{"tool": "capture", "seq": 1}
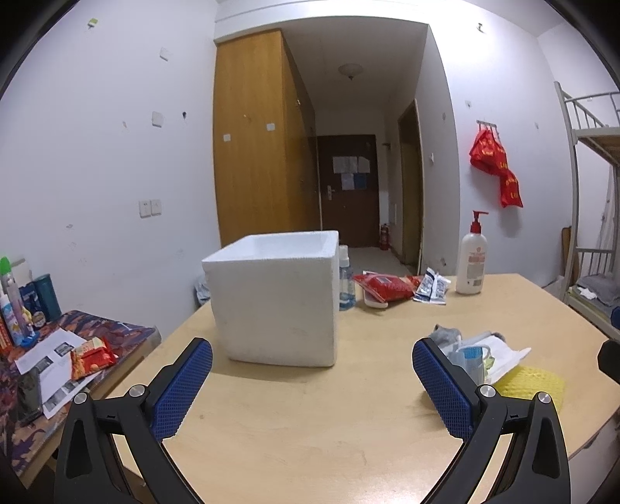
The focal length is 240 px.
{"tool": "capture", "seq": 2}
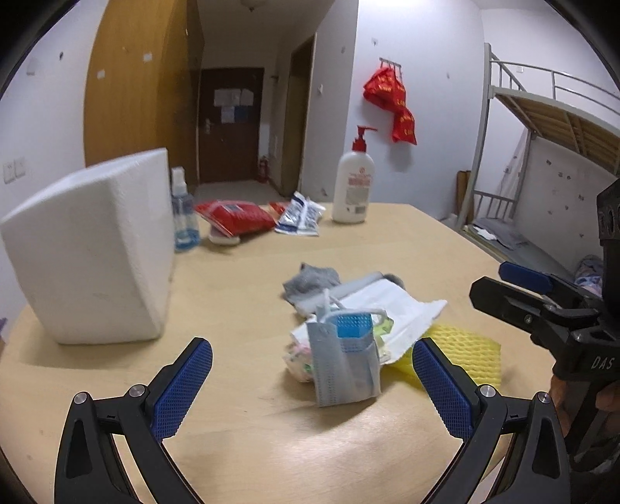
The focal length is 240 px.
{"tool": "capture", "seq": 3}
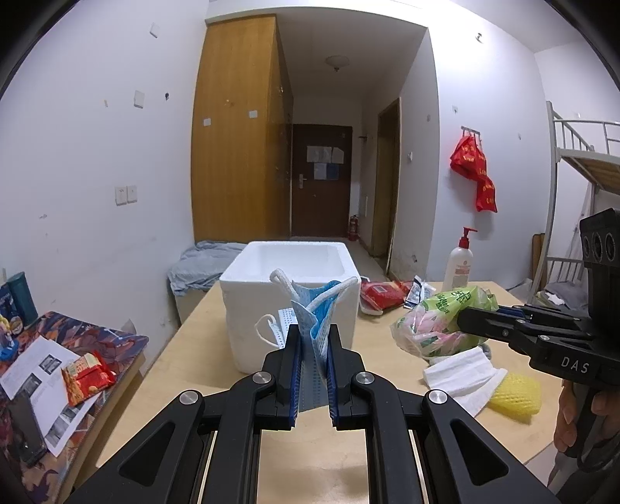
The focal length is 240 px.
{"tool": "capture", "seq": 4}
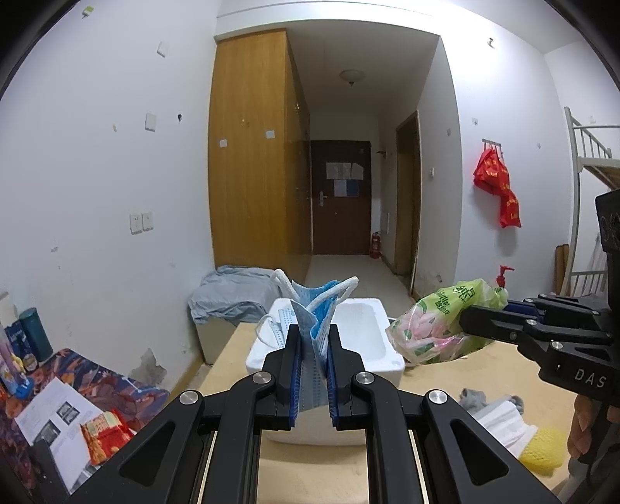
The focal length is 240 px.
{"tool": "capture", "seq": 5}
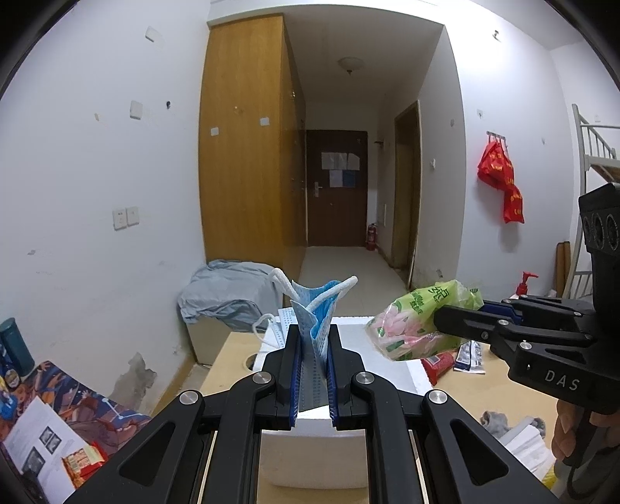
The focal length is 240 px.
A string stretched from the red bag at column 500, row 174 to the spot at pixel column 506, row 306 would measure 167 centimetres.
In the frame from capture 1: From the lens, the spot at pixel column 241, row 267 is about 28 centimetres away.
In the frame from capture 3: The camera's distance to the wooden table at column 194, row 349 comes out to 38 centimetres.
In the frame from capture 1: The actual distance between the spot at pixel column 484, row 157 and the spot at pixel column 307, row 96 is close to 262 centimetres.
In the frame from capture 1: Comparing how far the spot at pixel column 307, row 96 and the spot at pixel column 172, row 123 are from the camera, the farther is the spot at pixel column 307, row 96.
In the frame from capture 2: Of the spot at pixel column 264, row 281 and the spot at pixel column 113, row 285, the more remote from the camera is the spot at pixel column 264, row 281.
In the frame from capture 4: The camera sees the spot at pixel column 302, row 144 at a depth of 264 centimetres.
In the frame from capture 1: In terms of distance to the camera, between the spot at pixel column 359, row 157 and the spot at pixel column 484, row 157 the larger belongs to the spot at pixel column 359, row 157.
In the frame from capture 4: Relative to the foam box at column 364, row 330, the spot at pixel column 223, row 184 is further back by 122 centimetres.
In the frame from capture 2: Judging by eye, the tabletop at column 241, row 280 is 29 centimetres from the camera.
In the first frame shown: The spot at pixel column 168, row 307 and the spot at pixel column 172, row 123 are 113 centimetres apart.
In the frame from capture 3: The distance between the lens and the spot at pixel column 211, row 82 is 128 centimetres.
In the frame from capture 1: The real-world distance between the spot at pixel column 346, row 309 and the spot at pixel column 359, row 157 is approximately 397 centimetres.
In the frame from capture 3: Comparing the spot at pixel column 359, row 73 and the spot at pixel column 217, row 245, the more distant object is the spot at pixel column 359, row 73.
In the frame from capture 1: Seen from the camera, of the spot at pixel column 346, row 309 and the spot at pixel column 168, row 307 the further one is the spot at pixel column 168, row 307.
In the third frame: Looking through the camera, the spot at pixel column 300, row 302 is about 11 centimetres away.
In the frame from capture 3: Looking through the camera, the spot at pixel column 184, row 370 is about 33 centimetres away.
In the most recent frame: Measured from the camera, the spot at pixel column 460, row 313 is 13 centimetres away.
